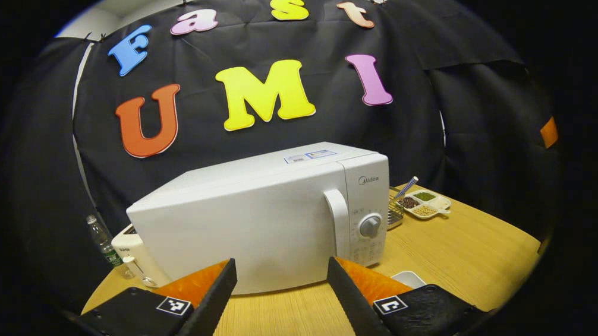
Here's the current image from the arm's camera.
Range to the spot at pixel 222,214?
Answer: 211 mm or so.
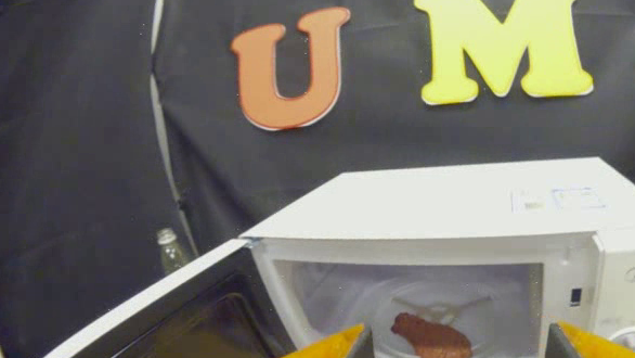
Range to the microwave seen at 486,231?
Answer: 242 mm or so.
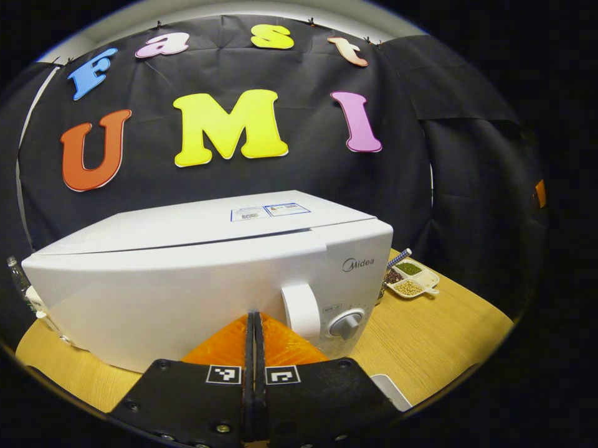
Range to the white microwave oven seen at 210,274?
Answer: 109 mm or so.
